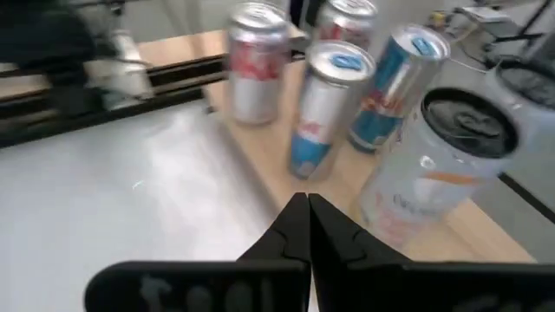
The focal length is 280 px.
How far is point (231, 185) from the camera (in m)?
0.350
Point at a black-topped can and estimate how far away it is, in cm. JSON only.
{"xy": [438, 165], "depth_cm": 14.9}
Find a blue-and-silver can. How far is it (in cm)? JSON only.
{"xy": [323, 109], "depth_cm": 22.2}
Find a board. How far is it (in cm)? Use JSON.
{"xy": [259, 142], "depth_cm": 33.5}
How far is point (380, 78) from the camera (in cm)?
26.9
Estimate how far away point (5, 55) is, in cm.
27.2
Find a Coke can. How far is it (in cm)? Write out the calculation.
Location: (256, 74)
Endpoints: (228, 63), (287, 63)
Size in pixels = 287 - 228 = 59 px
Actual size ≈ 5.9 cm
Depth = focal length * actual size / size in pixels = 280 * 5.9 / 59 = 28.0 cm
